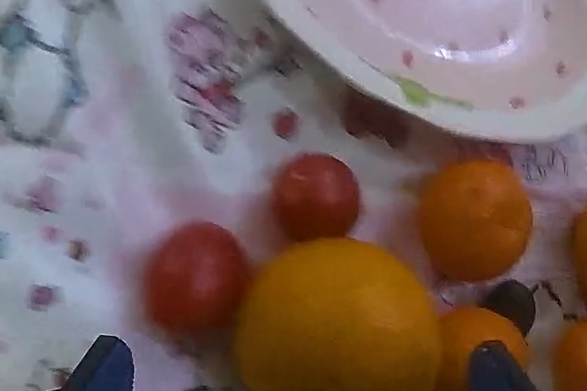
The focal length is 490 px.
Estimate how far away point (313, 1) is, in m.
0.178
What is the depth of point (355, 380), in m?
0.121
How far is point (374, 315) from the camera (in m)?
0.122
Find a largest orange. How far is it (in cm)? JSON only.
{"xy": [336, 333], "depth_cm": 12.1}
